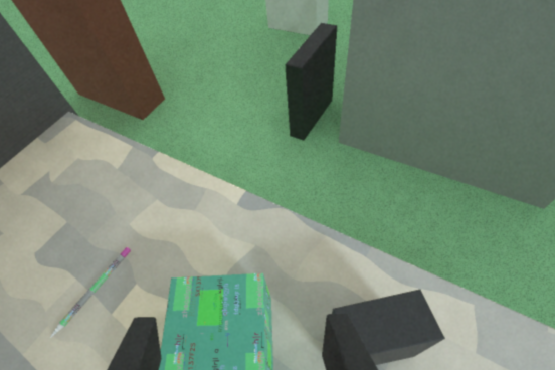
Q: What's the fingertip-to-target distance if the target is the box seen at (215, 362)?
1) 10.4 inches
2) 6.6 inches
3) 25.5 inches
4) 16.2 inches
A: 2)
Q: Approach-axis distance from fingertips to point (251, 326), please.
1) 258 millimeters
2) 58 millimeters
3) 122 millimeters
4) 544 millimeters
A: 3)
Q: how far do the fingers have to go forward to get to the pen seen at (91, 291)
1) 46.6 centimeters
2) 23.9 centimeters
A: 2)
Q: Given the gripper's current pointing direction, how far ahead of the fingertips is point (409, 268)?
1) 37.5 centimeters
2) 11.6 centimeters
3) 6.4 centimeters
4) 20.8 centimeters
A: 4)
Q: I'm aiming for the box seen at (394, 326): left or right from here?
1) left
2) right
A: 2)
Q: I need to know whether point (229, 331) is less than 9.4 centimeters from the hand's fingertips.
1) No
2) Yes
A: 1)
